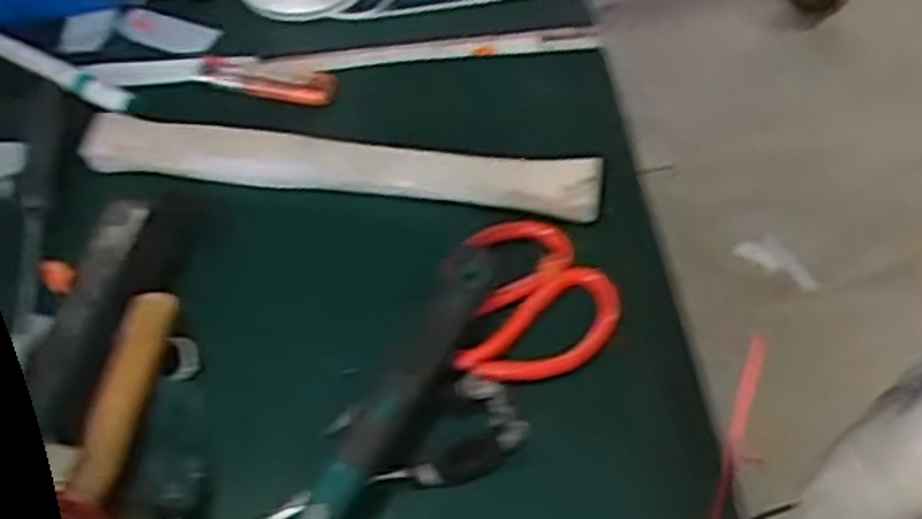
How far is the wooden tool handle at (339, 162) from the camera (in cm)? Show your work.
Edge pixels: (81, 145), (600, 192)
Physical span ≈ 30.3 cm
Span in the image = √((600 − 81)² + (192 − 145)²) = 521 px
Focal length ≈ 950 px
Depth = focal length × physical span ÷ span in the image = 950 × 30.3 ÷ 521 = 55.2 cm
